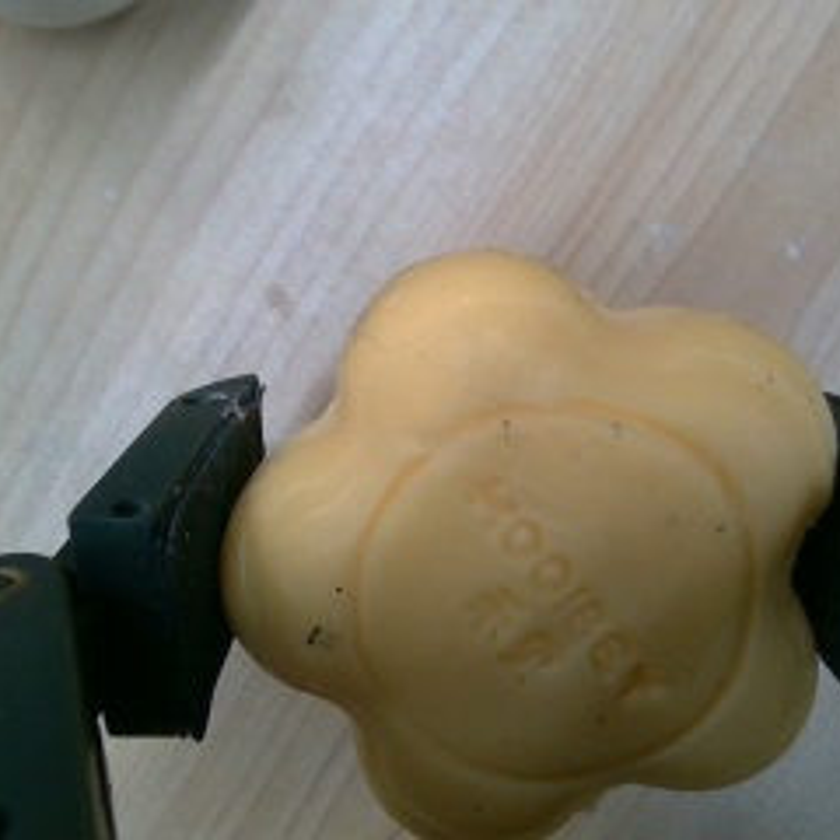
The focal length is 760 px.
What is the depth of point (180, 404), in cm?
8.9
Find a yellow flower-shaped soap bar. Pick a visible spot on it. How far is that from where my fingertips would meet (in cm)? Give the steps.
Where the fingertips would meet: pixel (495, 433), depth ≈ 11.2 cm
Yellow flower-shaped soap bar: pixel (512, 544), depth ≈ 6.5 cm
Forward = object depth - fingertip depth = 6.5 - 11.2 = -4.7 cm
Right of the fingertips ≈ -0.3 cm
Down from the fingertips ≈ 0.9 cm
Distance = √(forward² + right² + down²) = √((-4.7)² + (-0.3)² + 0.9²) = 4.8 cm
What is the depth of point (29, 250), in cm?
11.9
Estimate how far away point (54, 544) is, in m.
0.12
